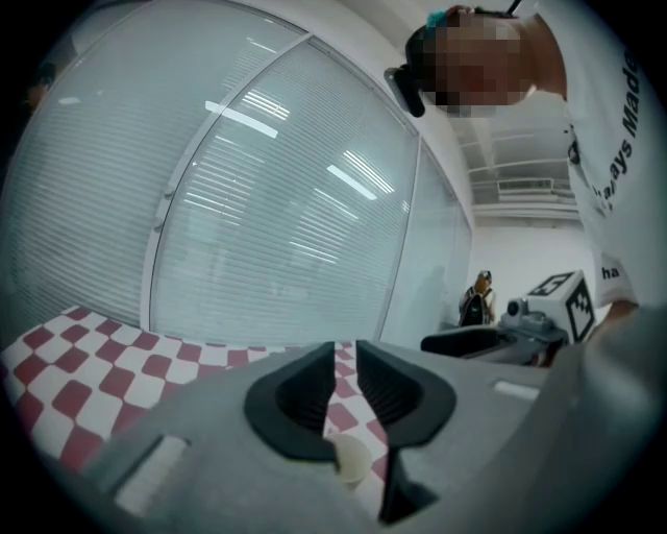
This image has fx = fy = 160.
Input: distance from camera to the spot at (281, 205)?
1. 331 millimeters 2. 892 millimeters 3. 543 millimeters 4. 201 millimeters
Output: 3.
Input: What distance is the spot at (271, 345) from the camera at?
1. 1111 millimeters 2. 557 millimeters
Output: 2.
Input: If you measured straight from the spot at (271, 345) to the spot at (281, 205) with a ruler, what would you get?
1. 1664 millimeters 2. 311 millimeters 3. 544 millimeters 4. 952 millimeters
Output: 3.
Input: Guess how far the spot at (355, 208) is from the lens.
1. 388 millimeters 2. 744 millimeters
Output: 2.
